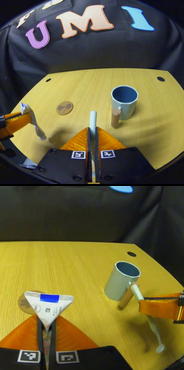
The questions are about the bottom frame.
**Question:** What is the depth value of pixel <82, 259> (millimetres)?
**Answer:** 538 mm, roughly.

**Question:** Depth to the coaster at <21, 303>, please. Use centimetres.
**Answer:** The camera is 28.8 cm from the coaster at <21, 303>.

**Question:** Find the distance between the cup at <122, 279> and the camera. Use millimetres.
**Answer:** I'd estimate 332 mm.

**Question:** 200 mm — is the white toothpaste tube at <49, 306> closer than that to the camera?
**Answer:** Yes

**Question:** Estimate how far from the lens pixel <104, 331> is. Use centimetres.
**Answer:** The depth is 29.4 cm.

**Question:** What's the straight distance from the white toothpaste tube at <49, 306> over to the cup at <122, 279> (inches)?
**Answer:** Just about 9.3 in.

